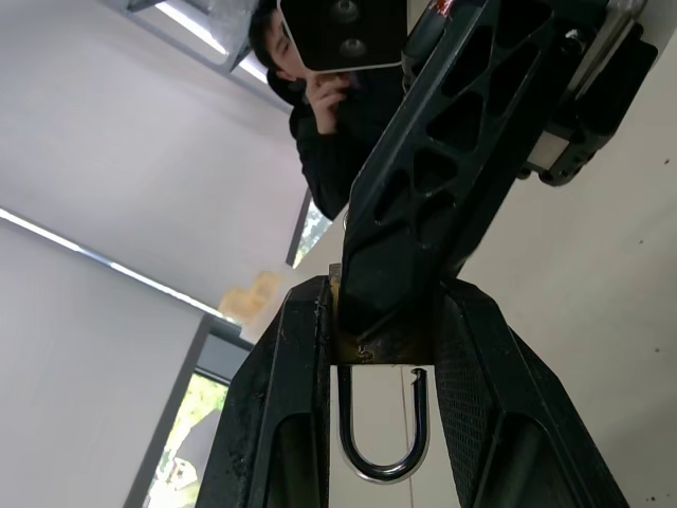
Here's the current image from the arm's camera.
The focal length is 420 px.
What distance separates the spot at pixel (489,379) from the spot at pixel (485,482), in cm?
Straight line: 1.6 cm.

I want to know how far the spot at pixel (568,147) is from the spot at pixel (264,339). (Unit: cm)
8.7 cm

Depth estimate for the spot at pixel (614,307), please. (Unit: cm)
Close to 21.9 cm.

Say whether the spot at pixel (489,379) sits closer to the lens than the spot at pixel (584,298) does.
Yes.

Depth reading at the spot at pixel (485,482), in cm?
The depth is 6.3 cm.

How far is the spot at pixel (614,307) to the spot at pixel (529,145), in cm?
It's about 17.9 cm.

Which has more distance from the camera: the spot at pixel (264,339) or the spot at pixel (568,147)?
The spot at pixel (568,147).

